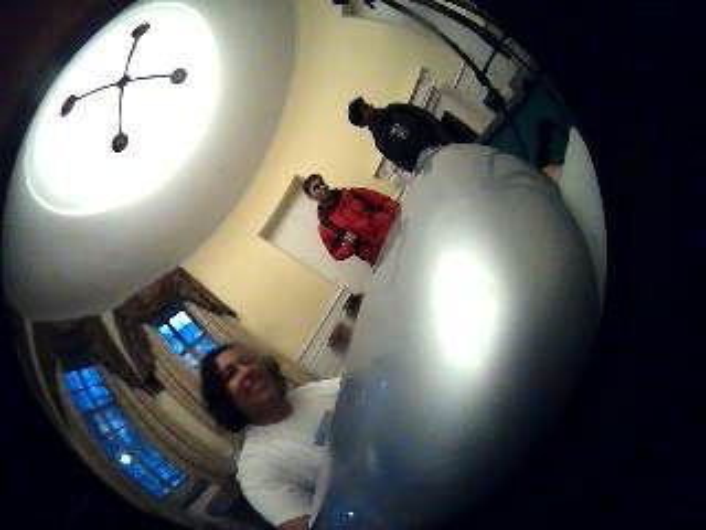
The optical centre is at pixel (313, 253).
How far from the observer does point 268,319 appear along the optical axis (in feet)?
8.39

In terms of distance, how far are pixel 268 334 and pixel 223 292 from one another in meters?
1.01

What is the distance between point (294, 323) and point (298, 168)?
269.4 cm

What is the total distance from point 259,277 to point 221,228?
4.310 feet

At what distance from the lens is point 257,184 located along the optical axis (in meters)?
3.23

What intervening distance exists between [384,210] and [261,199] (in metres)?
2.65

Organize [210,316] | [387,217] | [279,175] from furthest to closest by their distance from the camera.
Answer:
[279,175]
[210,316]
[387,217]

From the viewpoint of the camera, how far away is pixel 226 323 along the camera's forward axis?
2239mm

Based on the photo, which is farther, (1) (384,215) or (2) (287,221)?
(2) (287,221)

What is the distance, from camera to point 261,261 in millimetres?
2963

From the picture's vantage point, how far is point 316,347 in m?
2.48

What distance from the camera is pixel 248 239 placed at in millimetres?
3095

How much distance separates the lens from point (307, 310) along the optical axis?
2.74 meters

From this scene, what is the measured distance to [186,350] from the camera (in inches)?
88.79

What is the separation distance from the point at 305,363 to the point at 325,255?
1.86 meters

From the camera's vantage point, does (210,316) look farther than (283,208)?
No

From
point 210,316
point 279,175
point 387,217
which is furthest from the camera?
point 279,175

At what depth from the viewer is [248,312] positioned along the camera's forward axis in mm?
2551

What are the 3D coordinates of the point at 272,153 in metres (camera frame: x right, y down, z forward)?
(-0.787, -1.941, 2.968)

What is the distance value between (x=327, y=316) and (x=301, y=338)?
1.860 feet

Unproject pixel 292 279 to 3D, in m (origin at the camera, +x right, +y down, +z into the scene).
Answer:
(-0.357, 0.449, 2.914)

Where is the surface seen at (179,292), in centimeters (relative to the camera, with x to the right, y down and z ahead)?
(-210.6, 62.3, 222.1)
